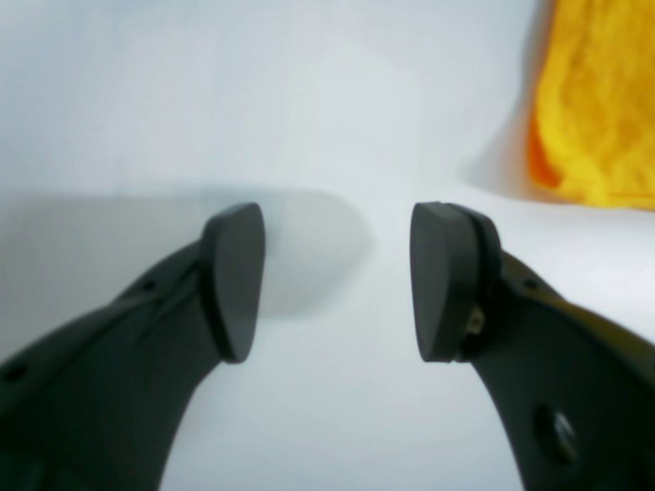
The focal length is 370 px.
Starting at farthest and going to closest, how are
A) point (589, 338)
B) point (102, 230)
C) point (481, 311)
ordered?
point (102, 230)
point (481, 311)
point (589, 338)

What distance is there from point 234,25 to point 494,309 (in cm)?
11.7

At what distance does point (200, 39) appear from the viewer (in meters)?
0.122

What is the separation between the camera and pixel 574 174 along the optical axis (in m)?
0.139

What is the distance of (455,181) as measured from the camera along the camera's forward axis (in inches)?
5.34

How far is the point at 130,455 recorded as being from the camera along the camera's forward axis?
0.068 meters

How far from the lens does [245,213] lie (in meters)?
0.102

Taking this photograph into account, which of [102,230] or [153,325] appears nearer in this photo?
[153,325]

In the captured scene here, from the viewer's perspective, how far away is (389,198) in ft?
0.435

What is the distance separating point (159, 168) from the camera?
122mm

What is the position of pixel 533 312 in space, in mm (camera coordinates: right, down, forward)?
(40, 13, 70)

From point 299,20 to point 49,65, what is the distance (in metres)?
0.079

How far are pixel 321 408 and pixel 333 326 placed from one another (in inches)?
1.17

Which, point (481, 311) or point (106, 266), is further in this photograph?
point (106, 266)

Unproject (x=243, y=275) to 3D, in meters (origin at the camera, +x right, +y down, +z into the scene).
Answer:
(-0.022, 0.008, 0.099)

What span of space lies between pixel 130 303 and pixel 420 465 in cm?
12.3

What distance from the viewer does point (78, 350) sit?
0.059 meters

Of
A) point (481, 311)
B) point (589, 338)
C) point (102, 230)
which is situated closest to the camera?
point (589, 338)

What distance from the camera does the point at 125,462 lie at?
0.219ft

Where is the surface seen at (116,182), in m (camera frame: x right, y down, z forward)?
(-0.067, -0.020, 0.121)

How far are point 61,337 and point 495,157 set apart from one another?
0.456ft

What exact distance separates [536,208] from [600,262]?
0.039 metres

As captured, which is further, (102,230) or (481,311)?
(102,230)
